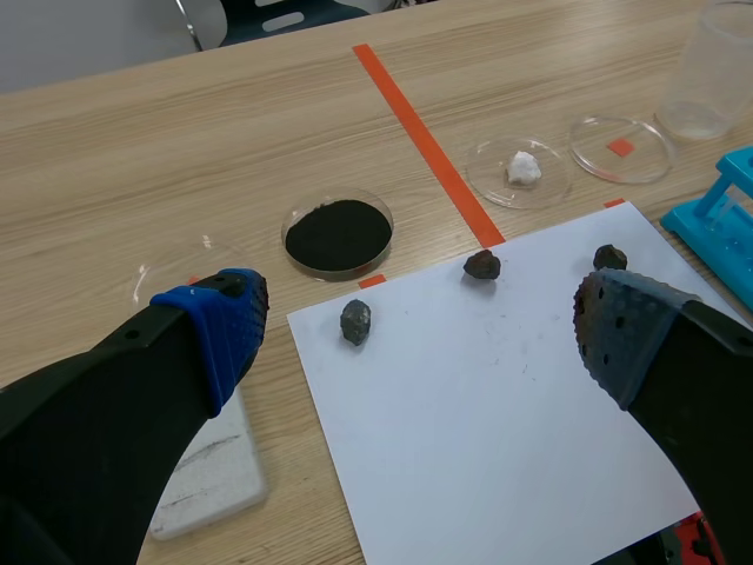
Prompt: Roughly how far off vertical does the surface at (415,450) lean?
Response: 90 deg

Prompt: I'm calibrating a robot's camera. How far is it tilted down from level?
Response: 54 deg

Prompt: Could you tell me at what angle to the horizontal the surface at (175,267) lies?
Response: 0 deg

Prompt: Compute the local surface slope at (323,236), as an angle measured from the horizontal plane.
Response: 2 deg

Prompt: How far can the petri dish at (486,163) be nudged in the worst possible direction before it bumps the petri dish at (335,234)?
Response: 8 centimetres

